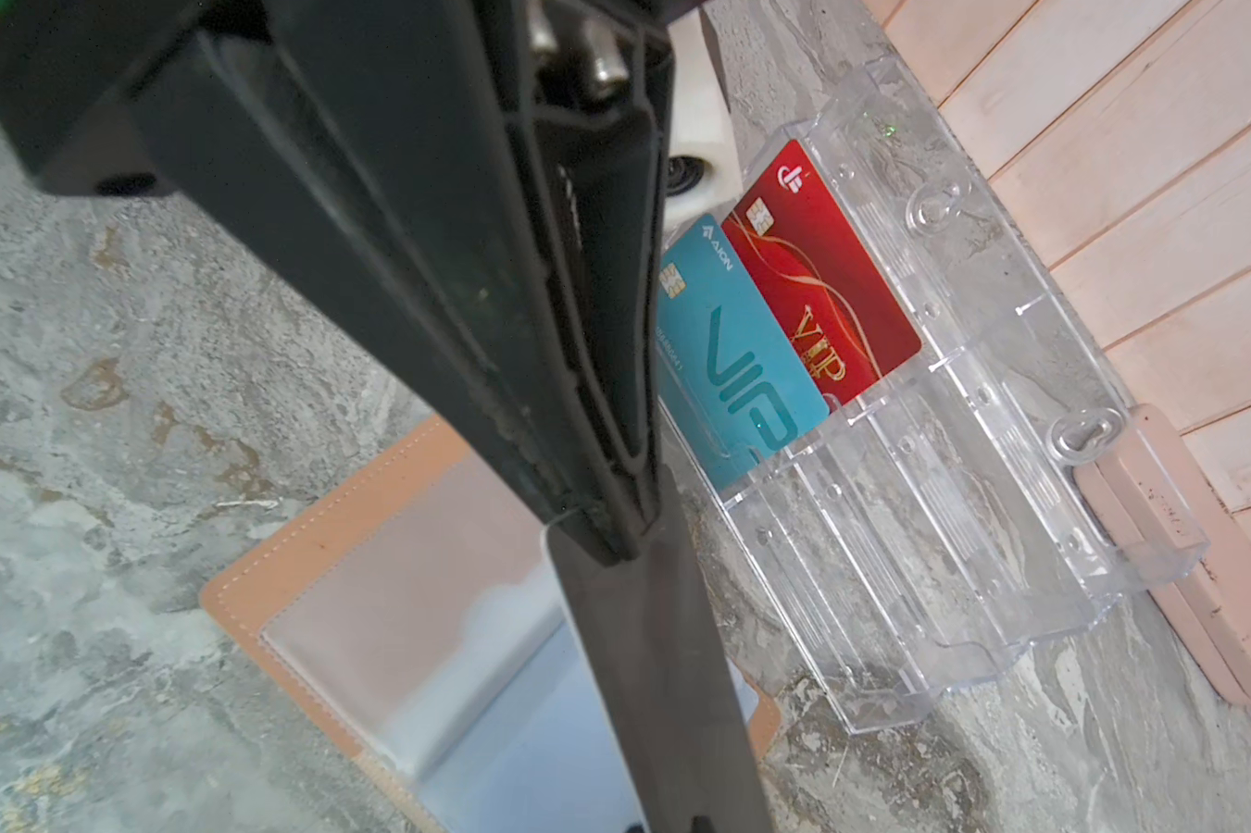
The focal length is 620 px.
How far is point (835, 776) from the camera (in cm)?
24.2
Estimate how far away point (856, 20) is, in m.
0.436
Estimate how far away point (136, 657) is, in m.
0.164
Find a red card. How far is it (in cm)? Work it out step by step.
Pixel: (793, 236)
Opposite edges: (757, 182), (879, 378)
Size in pixels = sqrt((879 - 757)**2 + (378 - 182)**2) = 231 px
Actual size ~ 8.5 cm
Depth = focal length * actual size / size in pixels = 620 * 8.5 / 231 = 22.8 cm
